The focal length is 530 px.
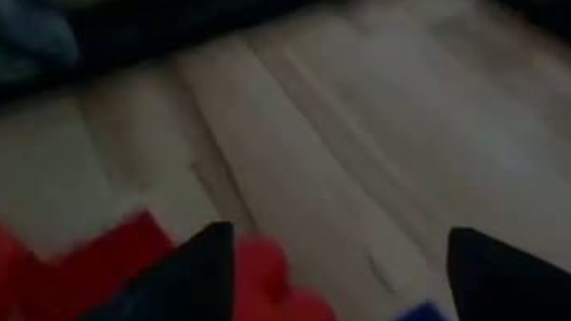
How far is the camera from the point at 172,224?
0.257 metres

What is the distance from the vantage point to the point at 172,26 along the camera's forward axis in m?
0.367

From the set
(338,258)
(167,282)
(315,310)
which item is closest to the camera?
(167,282)

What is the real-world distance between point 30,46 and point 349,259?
23.3 cm

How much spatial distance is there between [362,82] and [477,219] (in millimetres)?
116

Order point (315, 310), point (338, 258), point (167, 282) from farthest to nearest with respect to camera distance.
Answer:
1. point (338, 258)
2. point (315, 310)
3. point (167, 282)

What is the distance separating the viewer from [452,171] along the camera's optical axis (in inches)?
10.63

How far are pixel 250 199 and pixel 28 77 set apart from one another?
0.173 metres

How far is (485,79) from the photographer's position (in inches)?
12.58

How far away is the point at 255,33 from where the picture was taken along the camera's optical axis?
36.9 cm

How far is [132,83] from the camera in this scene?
1.109ft

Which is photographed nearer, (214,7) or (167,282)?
(167,282)

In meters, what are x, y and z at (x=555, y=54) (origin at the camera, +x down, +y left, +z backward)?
(-0.068, -0.172, -0.332)

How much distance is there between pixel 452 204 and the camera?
10.04 inches

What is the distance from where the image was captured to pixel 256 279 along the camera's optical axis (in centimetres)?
20.3

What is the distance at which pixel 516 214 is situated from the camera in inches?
9.80

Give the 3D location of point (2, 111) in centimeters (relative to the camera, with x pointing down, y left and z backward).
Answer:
(-3.0, 17.3, -32.5)

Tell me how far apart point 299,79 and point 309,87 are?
10 mm

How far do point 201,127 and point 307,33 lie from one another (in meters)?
0.112

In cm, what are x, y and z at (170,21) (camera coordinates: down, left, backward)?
(-9.8, 8.1, -37.3)

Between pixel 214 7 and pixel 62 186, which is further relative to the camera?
pixel 214 7

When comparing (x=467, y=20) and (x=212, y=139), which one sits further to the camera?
(x=467, y=20)

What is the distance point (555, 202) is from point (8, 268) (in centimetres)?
24.7
